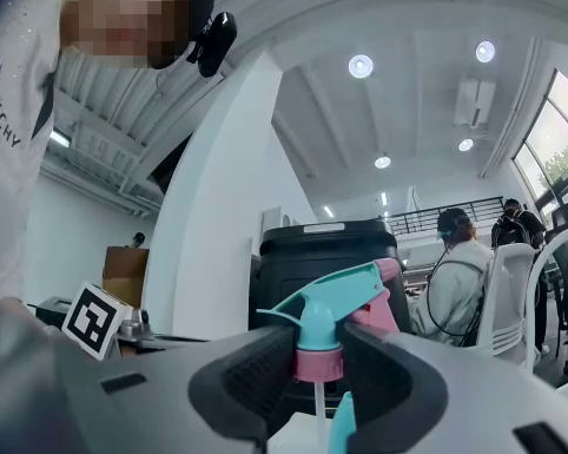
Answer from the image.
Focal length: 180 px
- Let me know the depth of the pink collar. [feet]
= 0.3
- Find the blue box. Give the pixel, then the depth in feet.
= not in view
